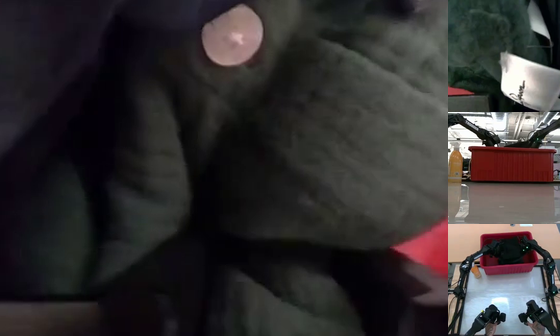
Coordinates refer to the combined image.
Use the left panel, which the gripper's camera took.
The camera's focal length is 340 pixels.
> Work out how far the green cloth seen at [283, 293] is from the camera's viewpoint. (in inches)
3.0 in
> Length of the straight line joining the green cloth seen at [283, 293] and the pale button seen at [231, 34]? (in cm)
6.1 cm
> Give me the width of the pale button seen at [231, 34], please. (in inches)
0.6 in
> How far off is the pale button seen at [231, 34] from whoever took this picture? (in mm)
79 mm
